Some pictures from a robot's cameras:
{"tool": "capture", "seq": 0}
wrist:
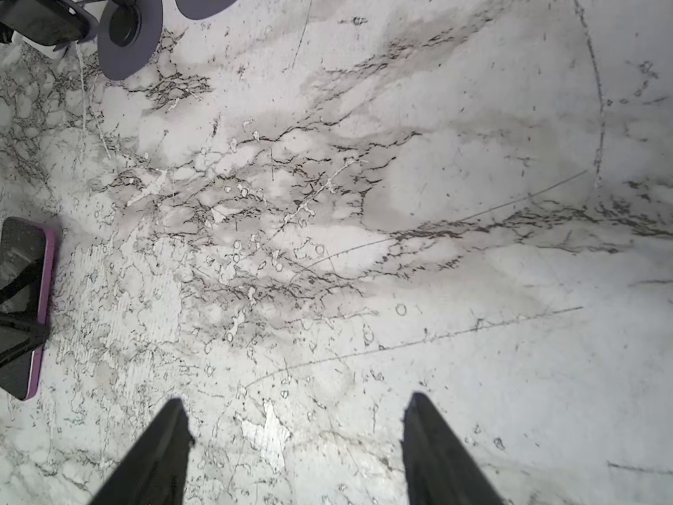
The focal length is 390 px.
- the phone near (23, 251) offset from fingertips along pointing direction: 9.5in
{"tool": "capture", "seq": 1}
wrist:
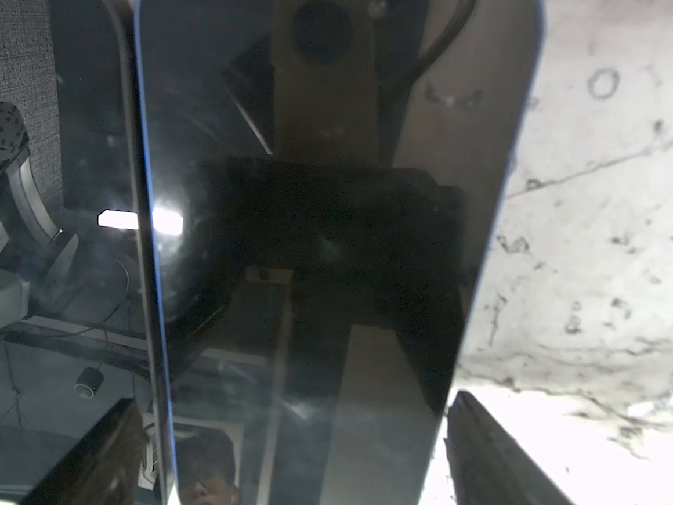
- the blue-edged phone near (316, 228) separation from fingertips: 1.9in
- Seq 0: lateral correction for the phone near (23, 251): left
